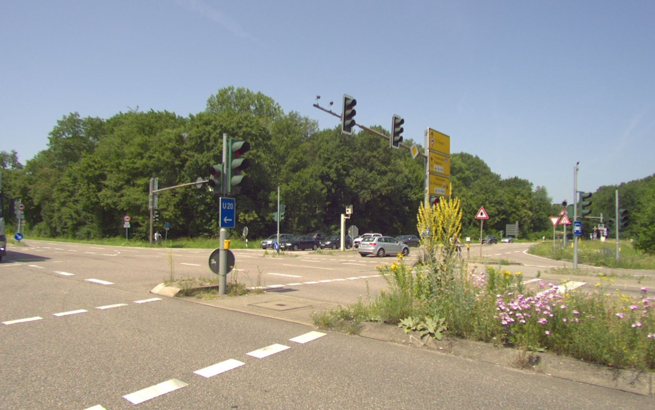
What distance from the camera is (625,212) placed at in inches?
943

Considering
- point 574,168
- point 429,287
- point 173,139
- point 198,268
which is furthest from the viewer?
point 173,139

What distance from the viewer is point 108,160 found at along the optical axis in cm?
5504

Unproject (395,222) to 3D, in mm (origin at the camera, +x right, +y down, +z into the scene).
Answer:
(12692, 3183, 75948)

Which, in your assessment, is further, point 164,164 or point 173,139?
point 164,164

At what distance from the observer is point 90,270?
43.6 ft

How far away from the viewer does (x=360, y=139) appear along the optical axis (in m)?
62.2

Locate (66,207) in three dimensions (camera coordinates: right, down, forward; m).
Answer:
(-47.36, 0.44, 70.80)

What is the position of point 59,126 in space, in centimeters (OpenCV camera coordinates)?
(-5252, -1502, 7693)

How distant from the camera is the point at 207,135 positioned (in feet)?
153

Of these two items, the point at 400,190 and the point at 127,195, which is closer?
the point at 127,195

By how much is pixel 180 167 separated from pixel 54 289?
42671mm

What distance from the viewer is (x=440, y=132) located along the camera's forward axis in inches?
797

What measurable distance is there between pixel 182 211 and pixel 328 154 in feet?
72.0

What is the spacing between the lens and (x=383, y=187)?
203ft

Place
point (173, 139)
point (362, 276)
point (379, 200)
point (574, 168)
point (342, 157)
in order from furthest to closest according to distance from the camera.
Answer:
point (379, 200)
point (342, 157)
point (173, 139)
point (574, 168)
point (362, 276)

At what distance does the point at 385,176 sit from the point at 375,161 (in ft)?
9.27

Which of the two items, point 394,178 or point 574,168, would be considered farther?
point 394,178

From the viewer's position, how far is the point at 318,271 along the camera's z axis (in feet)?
50.9

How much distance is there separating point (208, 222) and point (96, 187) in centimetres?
1835

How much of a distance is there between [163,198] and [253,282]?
3939 cm

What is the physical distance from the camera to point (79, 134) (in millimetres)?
76107

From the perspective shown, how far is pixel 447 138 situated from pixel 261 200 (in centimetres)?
3426
